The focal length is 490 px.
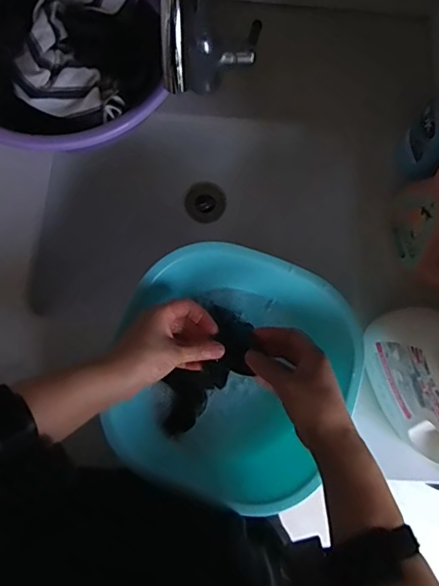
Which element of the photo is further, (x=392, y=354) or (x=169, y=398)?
(x=169, y=398)

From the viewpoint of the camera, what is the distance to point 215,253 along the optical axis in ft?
1.87

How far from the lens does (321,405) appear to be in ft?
1.49

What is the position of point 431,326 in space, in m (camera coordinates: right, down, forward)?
(0.212, 0.033, 0.477)

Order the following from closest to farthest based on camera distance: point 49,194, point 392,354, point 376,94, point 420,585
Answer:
point 420,585 → point 392,354 → point 49,194 → point 376,94

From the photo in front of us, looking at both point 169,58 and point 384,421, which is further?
point 384,421

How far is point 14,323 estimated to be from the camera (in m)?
0.63

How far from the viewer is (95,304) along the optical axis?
81.3 cm

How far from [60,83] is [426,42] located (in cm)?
56.7

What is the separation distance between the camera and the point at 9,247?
2.259 feet

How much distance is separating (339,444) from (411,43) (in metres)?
0.65

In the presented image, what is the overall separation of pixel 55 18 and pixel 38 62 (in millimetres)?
78

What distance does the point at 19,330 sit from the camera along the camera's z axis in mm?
631

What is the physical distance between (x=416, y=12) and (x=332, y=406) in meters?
0.67

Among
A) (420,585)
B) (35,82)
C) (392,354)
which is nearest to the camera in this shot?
(420,585)

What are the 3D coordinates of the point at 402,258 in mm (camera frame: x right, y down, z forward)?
(243, -47, 630)

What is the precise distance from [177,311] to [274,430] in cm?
21.1

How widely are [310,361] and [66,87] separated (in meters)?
0.44

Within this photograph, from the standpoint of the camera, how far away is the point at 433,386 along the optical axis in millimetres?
454

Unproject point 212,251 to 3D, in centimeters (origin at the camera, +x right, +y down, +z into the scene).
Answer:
(-0.7, -5.0, 56.6)

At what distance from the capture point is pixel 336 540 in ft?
1.41

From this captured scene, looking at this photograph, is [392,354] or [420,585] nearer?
[420,585]

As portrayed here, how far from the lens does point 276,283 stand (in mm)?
585
